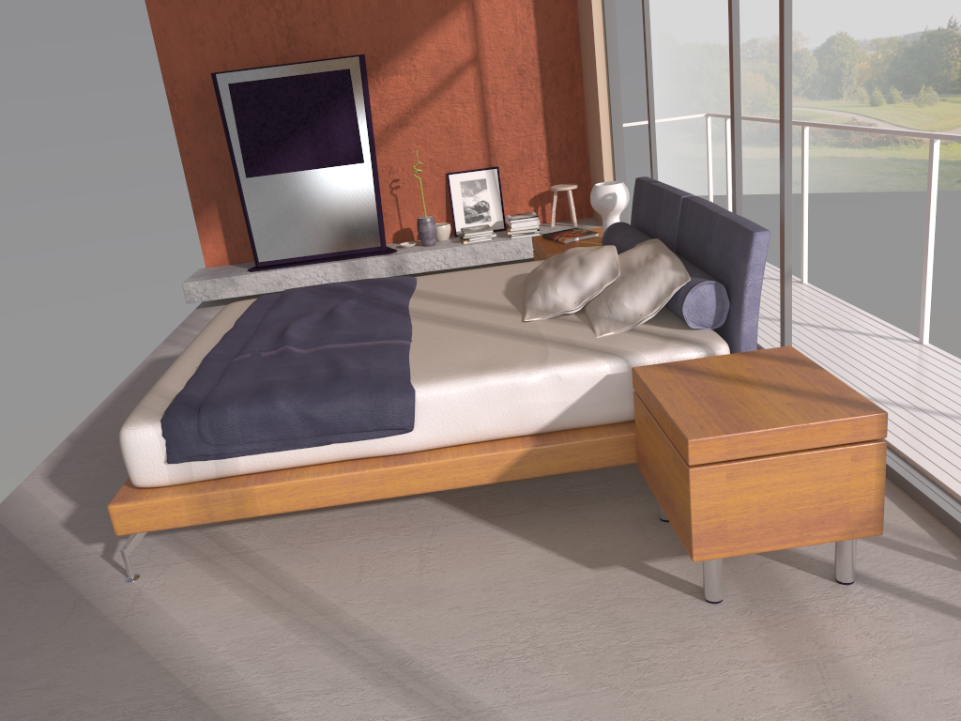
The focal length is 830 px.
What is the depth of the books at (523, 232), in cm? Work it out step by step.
Endpoints: (508, 234), (539, 232)
Actual size ≈ 26.7 cm
Size in the image = √((539 - 508)² + (234 - 232)²) = 31 px
Depth = focal length × actual size / size in the image = 830 × 26.7 / 31 = 714.9 cm
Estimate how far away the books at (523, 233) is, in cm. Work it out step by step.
Endpoints: (507, 234), (540, 232)
Actual size ≈ 27.6 cm
Size in the image = √((540 - 507)² + (234 - 232)²) = 33 px
Depth = focal length × actual size / size in the image = 830 × 27.6 / 33 = 694.2 cm
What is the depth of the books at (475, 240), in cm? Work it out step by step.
Endpoints: (461, 241), (493, 238)
Actual size ≈ 27.2 cm
Size in the image = √((493 - 461)² + (241 - 238)²) = 32 px
Depth = focal length × actual size / size in the image = 830 × 27.2 / 32 = 705.5 cm
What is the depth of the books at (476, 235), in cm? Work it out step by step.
Endpoints: (462, 237), (495, 235)
Actual size ≈ 28.1 cm
Size in the image = √((495 - 462)² + (237 - 235)²) = 33 px
Depth = focal length × actual size / size in the image = 830 × 28.1 / 33 = 706.8 cm
